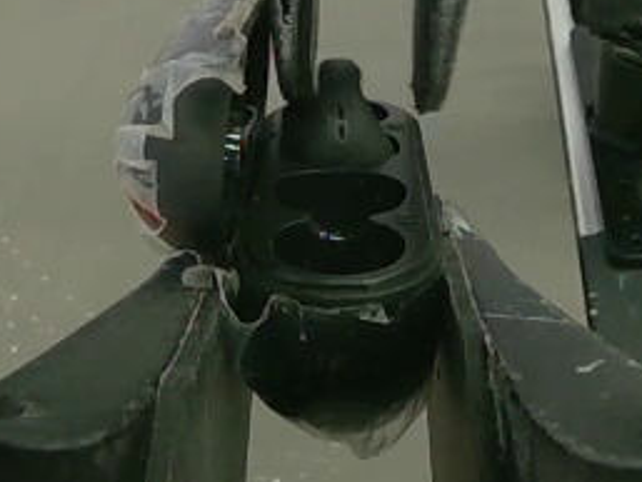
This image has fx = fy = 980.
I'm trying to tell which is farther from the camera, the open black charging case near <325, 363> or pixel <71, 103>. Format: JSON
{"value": "pixel <71, 103>"}
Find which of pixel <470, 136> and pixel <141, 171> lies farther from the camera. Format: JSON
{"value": "pixel <470, 136>"}
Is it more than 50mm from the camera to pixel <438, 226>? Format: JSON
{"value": true}
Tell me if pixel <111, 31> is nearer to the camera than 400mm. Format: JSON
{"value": false}
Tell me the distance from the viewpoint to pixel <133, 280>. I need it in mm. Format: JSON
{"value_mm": 501}
